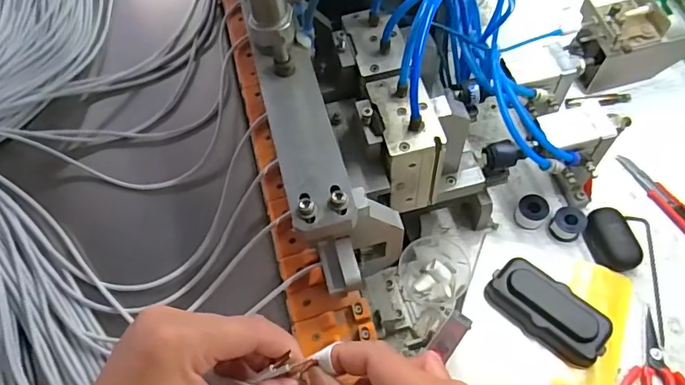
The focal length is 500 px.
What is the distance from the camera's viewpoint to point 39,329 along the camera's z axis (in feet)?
1.205

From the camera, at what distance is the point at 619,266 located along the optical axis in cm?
47.7

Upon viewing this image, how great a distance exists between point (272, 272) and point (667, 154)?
44.3 centimetres

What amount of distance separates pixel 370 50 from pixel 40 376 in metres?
0.342

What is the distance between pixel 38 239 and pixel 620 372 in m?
0.502

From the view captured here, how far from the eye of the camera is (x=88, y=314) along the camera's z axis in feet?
1.268

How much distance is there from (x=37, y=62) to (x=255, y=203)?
0.278 m

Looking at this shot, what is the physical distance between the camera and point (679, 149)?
544 millimetres

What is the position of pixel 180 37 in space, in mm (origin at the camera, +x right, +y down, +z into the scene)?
(-169, -162, 526)

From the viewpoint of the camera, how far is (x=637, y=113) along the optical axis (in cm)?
56.7

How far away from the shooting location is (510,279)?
0.464m

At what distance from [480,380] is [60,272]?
0.365 meters

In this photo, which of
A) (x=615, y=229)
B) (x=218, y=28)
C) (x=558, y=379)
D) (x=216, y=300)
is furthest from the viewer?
(x=218, y=28)

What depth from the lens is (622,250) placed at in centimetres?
47.7

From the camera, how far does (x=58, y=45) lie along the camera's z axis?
1.683 feet

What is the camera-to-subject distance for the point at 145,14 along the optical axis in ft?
1.817

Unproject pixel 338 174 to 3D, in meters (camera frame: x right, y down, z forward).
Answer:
(-0.002, -0.012, 0.322)

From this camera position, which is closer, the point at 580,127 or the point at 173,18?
the point at 580,127

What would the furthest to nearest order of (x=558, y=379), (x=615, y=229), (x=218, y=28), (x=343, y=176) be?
(x=218, y=28)
(x=615, y=229)
(x=558, y=379)
(x=343, y=176)

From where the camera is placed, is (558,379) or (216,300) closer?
(216,300)

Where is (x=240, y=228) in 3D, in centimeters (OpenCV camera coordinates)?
(-8.4, 3.0, 41.7)

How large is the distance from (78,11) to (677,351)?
68.2 cm

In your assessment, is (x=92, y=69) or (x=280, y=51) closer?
(x=280, y=51)
